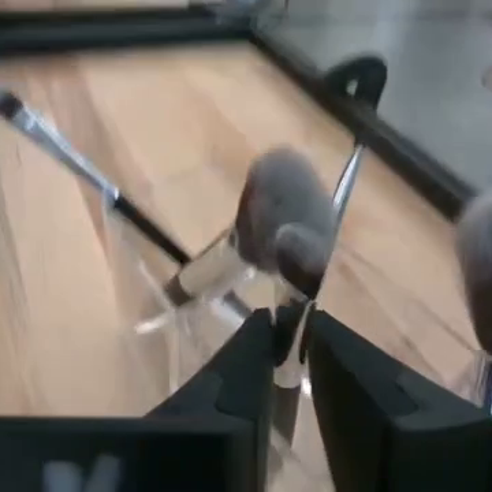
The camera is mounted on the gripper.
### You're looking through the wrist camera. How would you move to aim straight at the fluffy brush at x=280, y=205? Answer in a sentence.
To line the gripper up with the fluffy brush at x=280, y=205, it should move 0.3 cm to the left and 2.9 cm up.

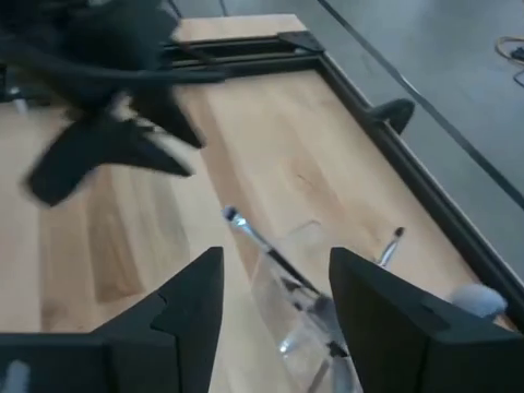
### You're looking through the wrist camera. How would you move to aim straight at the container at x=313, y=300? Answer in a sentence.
To line the gripper up with the container at x=313, y=300, it should move 3.5 cm to the right and 8.7 cm down.

